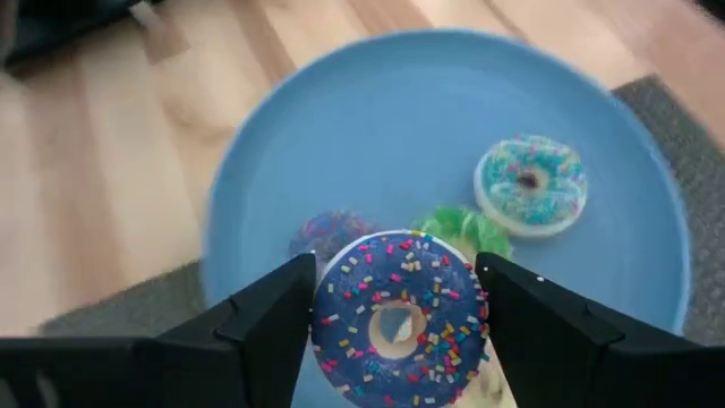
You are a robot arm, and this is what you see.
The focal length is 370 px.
Q: whats the distance to the donut located at [399, 283] from the gripper fingers
Answer in millimetres. Tell me briefly.
A: About 15 millimetres.
